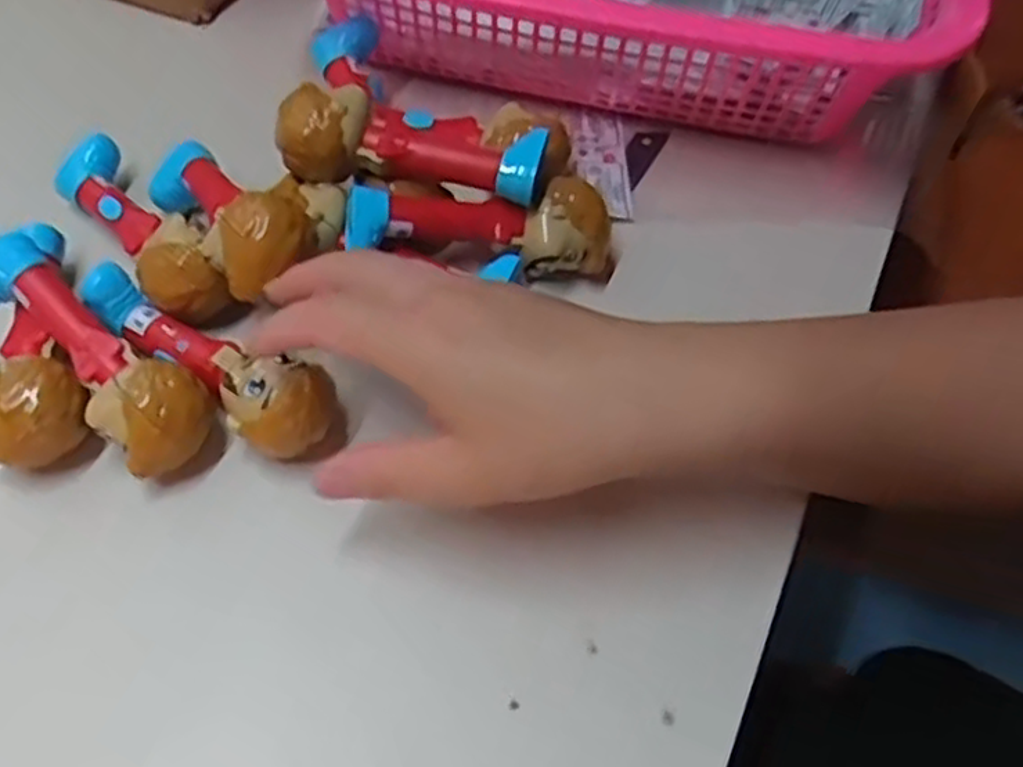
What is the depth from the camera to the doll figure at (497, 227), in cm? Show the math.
Edge pixels: (345, 215), (611, 228)
Physical size across the view: about 12.6 cm
Apparent size = sqrt((611 - 345)^2 + (228 - 215)^2) = 266 px
Focal length: about 900 px
Distance = focal length * physical size / apparent size = 900 * 12.6 / 266 = 42.6 cm
